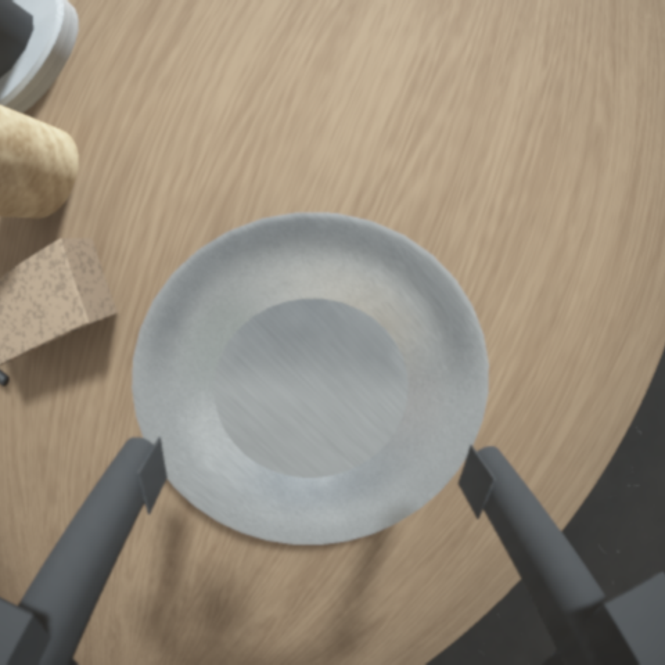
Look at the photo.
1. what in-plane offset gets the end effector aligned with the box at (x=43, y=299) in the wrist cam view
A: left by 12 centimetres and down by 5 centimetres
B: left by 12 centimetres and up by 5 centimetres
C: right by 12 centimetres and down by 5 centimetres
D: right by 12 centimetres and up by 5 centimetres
B
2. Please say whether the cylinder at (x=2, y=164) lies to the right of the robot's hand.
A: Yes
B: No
B
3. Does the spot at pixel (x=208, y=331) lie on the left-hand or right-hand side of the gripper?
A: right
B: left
B
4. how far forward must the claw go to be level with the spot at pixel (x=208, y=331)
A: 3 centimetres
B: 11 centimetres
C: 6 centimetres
C
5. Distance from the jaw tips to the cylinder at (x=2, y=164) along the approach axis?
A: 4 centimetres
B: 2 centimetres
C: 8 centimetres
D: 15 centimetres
B
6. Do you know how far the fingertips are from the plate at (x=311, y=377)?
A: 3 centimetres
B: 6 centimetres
B
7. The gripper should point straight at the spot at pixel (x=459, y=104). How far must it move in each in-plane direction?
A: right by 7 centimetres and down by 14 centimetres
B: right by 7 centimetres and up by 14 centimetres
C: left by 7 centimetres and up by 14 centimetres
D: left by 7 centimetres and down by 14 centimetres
B
